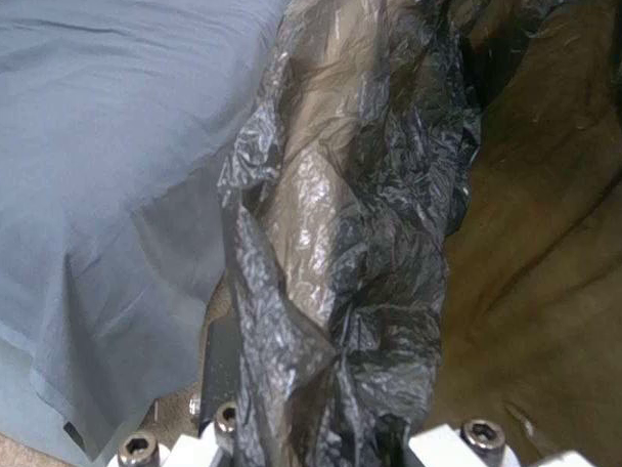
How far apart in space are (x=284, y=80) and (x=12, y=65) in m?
0.677

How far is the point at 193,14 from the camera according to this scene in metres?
0.789

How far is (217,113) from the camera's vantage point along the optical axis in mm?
613

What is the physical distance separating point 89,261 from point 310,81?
1.178 ft

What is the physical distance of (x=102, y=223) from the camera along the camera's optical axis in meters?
0.434

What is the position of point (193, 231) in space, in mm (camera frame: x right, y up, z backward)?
(-136, 1, -564)

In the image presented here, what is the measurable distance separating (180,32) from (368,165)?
0.694 m

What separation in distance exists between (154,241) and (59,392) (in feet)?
0.473

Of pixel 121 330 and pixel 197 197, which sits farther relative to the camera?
pixel 197 197

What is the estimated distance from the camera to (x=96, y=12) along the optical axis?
2.638 ft

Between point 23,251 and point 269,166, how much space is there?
0.380 metres

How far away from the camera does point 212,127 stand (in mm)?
598

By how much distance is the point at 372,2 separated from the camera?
12.1 centimetres

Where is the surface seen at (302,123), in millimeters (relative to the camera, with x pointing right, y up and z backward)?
(-3, 19, -118)

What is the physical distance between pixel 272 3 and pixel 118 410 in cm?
57.3

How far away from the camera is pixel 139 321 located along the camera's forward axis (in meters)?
0.458

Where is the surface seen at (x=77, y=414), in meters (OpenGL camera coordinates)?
(-0.206, -0.119, -0.410)

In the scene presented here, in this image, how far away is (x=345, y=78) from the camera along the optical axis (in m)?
0.117

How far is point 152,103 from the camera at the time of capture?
0.578 metres
